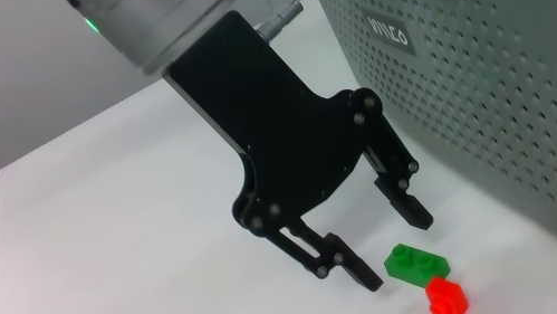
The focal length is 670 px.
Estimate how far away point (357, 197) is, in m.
0.436
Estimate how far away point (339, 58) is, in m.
0.611
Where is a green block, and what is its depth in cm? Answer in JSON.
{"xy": [416, 258], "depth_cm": 35.6}
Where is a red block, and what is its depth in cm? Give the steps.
Location: (448, 300)
Edges: (429, 298), (467, 298)
Span in the image = 467 - 429 = 38 px
Real span ≈ 1.8 cm
Depth = focal length × real span / span in the image = 670 × 1.8 / 38 = 31.7 cm
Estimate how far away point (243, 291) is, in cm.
40.3
